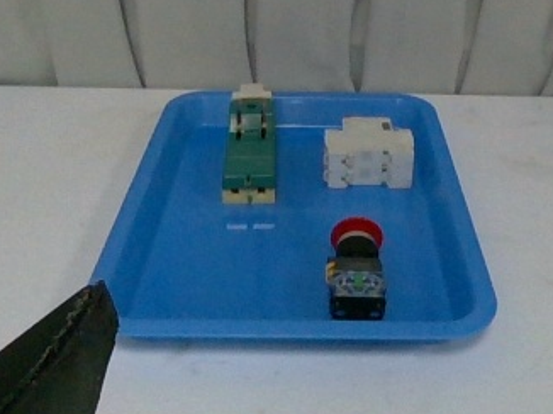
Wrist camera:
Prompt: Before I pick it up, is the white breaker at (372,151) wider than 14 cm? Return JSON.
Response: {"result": false}

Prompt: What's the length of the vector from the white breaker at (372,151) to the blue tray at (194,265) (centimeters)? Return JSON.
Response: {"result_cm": 17.7}

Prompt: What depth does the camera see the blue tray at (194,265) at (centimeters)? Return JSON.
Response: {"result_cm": 50.3}

